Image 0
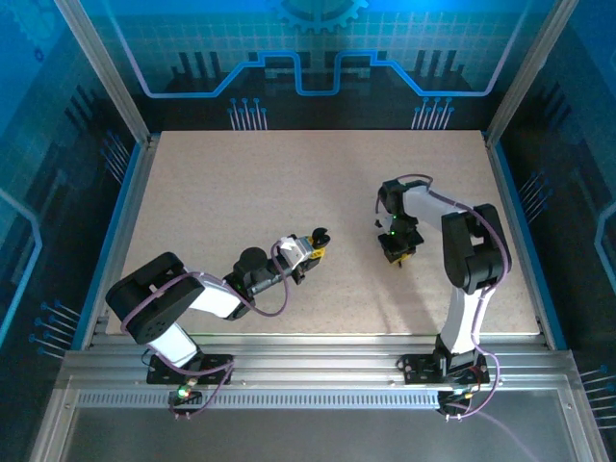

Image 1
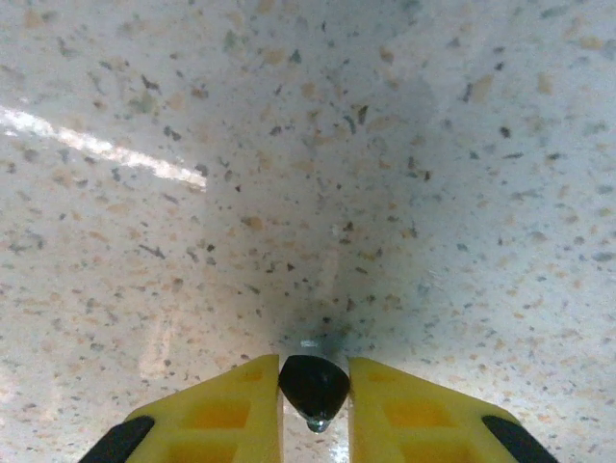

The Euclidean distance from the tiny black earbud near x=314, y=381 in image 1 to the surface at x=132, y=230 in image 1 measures 0.05 meters.
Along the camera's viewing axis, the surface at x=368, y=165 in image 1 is 0.07 meters out.
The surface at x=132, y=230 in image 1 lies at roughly 0.07 meters from the camera.
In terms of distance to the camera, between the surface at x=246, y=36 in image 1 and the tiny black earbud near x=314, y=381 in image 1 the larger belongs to the tiny black earbud near x=314, y=381 in image 1.
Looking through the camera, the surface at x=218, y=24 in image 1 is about 0.05 meters away.
